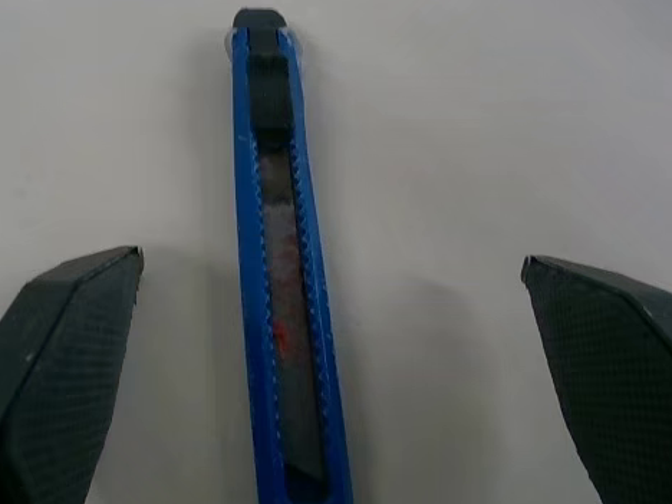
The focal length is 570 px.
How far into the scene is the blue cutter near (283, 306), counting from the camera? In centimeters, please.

10 cm

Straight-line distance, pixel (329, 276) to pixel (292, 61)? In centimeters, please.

5 cm

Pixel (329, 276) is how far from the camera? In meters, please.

0.11 m

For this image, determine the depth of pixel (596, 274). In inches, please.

3 in

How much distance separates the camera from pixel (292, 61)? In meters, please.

0.13 m

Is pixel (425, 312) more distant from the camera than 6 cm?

yes

